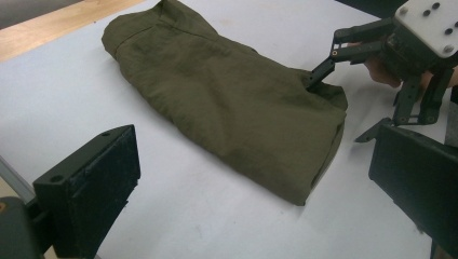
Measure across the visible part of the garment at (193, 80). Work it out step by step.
Real size ≈ 29.2 cm
Edges: (105, 33), (333, 154)
Apparent size = √((333 − 105)² + (154 − 33)²) = 258 px
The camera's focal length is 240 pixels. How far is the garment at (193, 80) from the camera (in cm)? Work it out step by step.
Depth = focal length × real size / apparent size = 240 × 29.2 / 258 = 27.2 cm
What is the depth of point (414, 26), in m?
0.18
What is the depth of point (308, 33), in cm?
40.8
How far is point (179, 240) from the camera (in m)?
0.20
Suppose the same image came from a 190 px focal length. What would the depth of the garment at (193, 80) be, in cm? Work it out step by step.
Depth = focal length × real size / apparent size = 190 × 29.2 / 258 = 21.5 cm
